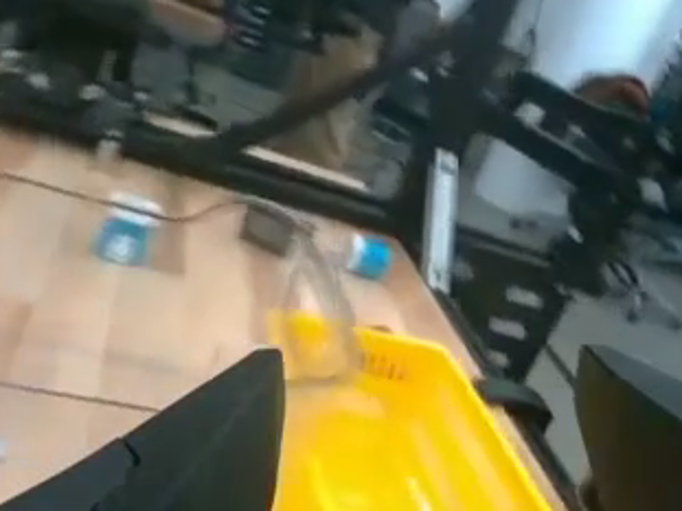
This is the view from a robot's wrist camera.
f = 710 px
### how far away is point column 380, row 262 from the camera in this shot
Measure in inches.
25.7

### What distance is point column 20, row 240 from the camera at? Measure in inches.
19.2

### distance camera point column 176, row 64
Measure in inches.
84.5

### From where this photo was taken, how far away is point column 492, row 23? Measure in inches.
28.0

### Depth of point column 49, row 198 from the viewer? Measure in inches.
22.0

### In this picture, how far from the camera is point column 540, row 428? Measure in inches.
20.3

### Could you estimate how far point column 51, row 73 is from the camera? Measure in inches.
25.9

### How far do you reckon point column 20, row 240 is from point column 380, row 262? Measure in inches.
11.9

